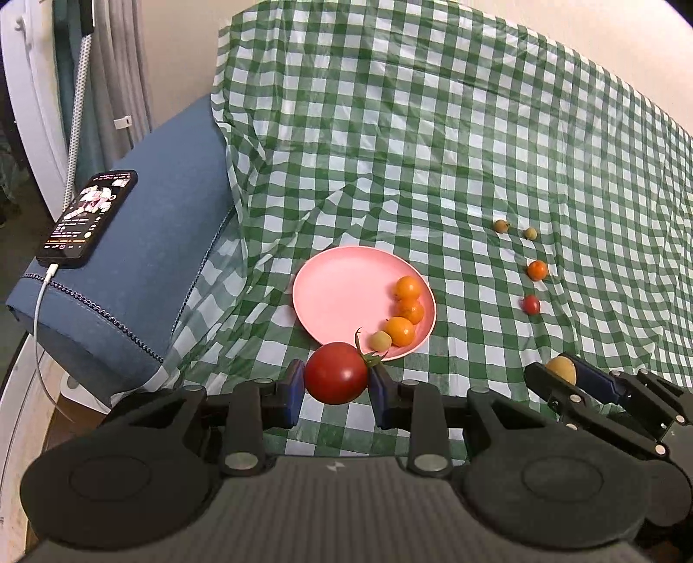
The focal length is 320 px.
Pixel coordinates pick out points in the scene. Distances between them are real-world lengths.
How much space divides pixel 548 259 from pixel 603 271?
162 mm

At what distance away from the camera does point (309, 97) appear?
59.1 cm

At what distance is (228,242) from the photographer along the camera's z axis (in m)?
0.47

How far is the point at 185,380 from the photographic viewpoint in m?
0.33

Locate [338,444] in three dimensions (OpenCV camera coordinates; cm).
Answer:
(0.1, 17.4, 33.1)

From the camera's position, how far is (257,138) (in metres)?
0.55

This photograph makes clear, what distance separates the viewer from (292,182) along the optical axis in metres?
0.60

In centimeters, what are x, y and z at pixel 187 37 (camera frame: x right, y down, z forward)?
(-44.8, -74.7, 65.9)

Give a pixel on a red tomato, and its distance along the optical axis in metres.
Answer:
(336, 373), 0.134 metres

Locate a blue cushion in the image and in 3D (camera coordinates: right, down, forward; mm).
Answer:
[142,243], at (-212, -49, 301)

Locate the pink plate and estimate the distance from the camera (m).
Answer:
[337,290], 0.457 m

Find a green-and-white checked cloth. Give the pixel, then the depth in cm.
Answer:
(433, 143), 62.9 cm

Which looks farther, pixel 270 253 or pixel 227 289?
pixel 270 253

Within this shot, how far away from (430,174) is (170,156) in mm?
512

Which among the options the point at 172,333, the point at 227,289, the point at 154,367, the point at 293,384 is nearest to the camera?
the point at 293,384

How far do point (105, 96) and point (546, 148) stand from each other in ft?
3.62

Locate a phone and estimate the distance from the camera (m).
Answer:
[88, 217], 0.268 m

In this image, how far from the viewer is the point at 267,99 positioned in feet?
1.84

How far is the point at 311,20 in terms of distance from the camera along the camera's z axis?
0.52 metres

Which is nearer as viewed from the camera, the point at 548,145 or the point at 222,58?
the point at 222,58

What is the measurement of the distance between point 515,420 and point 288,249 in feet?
1.51

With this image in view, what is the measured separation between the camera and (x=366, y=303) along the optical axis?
1.478 ft
